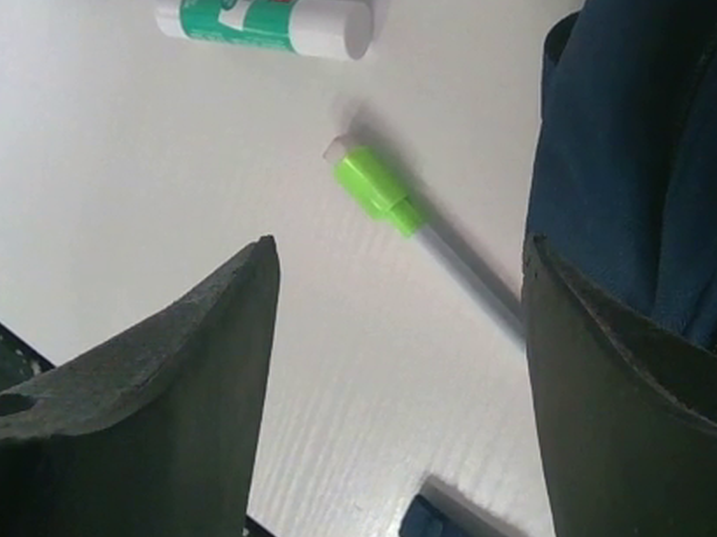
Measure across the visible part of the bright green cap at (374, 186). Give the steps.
Real span ≈ 4.0 cm
Endpoints: (335, 144), (415, 230)
Apparent span = √((415 − 335)² + (230 − 144)²) = 117 px
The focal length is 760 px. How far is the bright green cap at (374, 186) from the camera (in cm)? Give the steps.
Depth = focal length × real span / apparent span = 760 × 4.0 / 117 = 26.0 cm
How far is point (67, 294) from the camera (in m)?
0.350
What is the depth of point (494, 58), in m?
0.242
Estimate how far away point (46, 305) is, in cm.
35.7
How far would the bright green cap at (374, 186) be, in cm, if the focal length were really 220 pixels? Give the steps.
Depth = focal length × real span / apparent span = 220 × 4.0 / 117 = 7.5 cm
